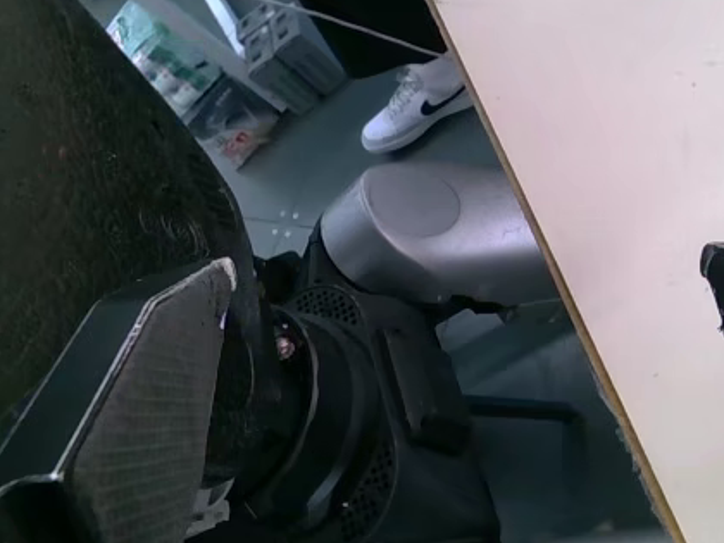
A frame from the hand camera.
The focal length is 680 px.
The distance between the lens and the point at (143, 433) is 7.5cm.
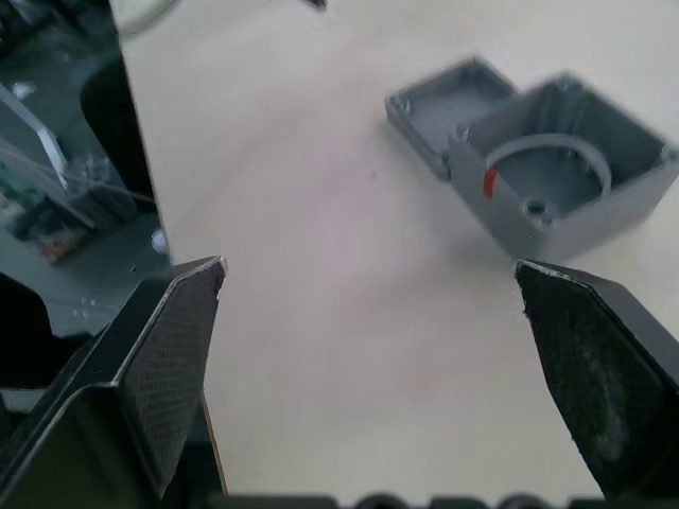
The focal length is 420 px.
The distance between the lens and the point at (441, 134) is 26.4cm.
